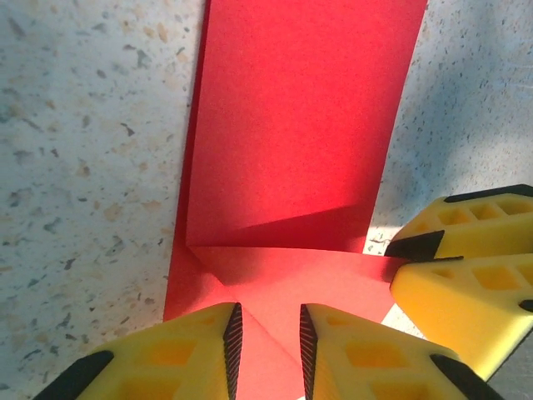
Is the red sheet located at (301, 78) less than 10cm from where the fingers end? Reply YES or NO. -> YES
